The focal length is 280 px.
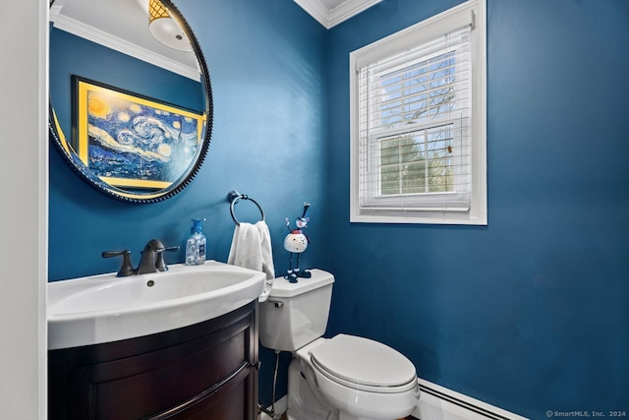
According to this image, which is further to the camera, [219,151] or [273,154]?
[273,154]

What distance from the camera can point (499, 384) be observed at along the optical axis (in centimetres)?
130

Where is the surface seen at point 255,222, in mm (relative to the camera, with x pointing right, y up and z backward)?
(-314, -67, -1480)

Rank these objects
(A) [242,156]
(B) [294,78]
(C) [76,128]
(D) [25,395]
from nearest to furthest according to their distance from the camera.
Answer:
(D) [25,395] < (C) [76,128] < (A) [242,156] < (B) [294,78]

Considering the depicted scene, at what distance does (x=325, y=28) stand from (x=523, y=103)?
1.35 meters

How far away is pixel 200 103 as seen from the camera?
1.24 meters

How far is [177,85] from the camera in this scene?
118 centimetres

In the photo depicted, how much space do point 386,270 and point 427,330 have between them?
37 cm

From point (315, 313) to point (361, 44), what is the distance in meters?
1.65

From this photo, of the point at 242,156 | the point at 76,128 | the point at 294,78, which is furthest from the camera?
the point at 294,78

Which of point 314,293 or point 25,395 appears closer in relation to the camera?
point 25,395

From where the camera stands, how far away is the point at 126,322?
2.01 feet

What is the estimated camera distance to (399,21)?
1.62m

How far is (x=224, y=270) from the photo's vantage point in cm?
108

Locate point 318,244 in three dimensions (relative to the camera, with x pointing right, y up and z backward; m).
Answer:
(0.03, -0.23, -1.87)

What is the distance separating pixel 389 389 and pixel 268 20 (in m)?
1.88

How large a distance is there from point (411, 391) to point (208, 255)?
1009 mm

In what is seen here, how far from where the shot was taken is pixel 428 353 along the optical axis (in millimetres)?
1513

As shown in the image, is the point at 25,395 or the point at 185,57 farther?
the point at 185,57

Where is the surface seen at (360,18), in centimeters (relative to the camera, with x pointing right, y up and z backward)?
(29, 122, -179)

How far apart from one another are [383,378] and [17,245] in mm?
1184

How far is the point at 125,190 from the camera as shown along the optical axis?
1033 millimetres

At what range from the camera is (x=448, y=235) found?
145 cm
